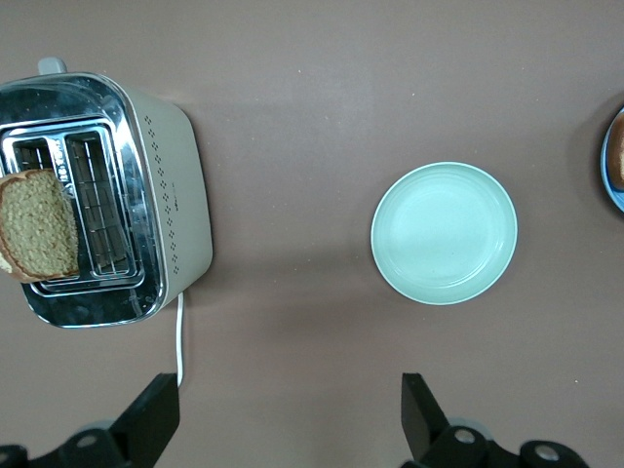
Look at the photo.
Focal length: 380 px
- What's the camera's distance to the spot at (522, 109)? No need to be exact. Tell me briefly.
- 20 in, roughly.
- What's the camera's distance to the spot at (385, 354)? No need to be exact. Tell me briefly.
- 23 in, roughly.
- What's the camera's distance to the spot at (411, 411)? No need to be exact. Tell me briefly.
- 5 in, roughly.
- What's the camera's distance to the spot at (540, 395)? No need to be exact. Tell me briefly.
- 23 in, roughly.
